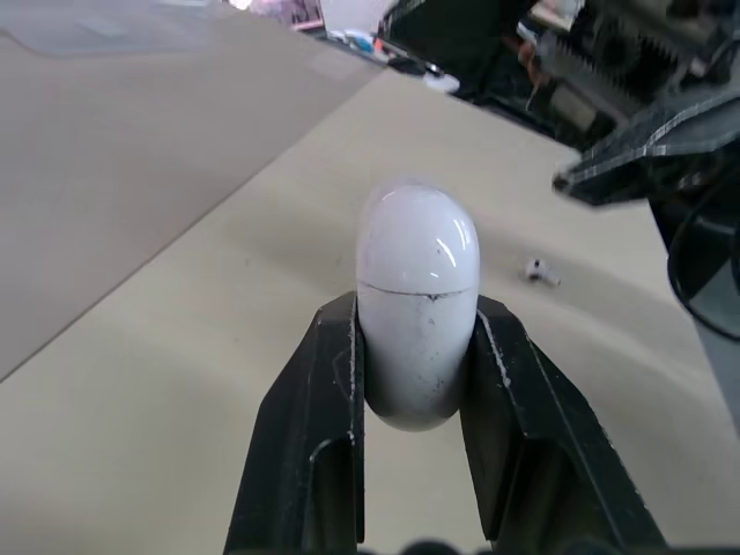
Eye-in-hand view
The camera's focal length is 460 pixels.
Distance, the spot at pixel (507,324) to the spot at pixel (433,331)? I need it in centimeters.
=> 1.4 cm
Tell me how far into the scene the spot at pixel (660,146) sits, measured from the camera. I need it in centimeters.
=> 11.0 cm
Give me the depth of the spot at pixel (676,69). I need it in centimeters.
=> 12.9 cm
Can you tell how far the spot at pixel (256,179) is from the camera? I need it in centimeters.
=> 34.0 cm
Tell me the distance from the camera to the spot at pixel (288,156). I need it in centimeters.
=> 37.8 cm
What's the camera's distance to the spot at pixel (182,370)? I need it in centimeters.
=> 21.1 cm
